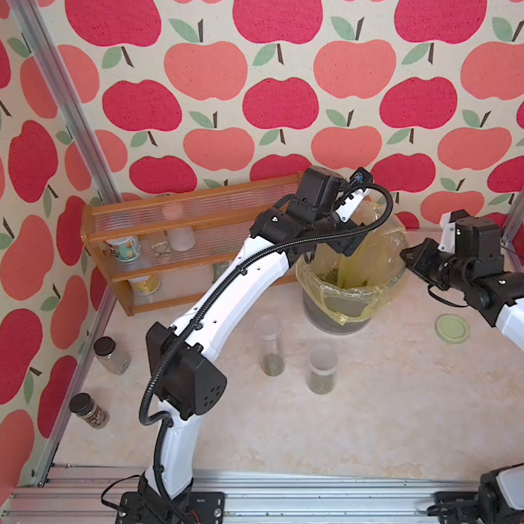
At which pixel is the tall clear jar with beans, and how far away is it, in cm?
(274, 360), 93.2 cm
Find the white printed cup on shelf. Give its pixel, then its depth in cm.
(125, 249), 93.0 cm
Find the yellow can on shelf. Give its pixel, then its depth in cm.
(147, 285), 103.9 cm
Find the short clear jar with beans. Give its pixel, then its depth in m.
(325, 357), 0.833 m
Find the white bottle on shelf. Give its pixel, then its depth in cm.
(183, 238), 96.8 cm
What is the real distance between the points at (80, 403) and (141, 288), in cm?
33.3
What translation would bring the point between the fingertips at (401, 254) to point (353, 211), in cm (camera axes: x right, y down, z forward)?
-11.9, -7.2, -12.2
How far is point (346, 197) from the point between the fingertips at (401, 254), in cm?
21.4
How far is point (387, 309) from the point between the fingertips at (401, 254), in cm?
26.7
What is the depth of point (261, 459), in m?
0.82
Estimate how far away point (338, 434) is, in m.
0.85
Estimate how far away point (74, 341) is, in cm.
99.0
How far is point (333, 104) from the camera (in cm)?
97.6
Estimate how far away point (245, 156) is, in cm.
106.9
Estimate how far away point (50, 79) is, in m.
0.88
